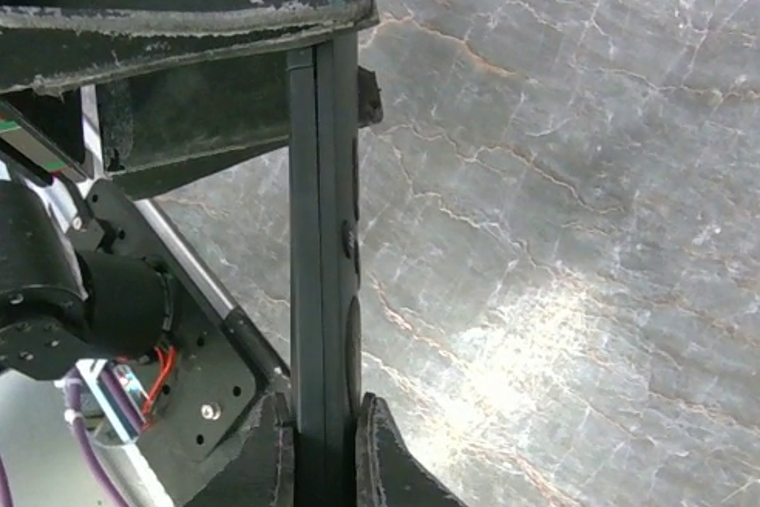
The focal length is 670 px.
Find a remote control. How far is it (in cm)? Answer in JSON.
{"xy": [323, 240], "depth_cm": 12.6}
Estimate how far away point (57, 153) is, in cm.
16.6
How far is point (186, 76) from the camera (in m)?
0.179
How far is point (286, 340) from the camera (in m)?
0.377
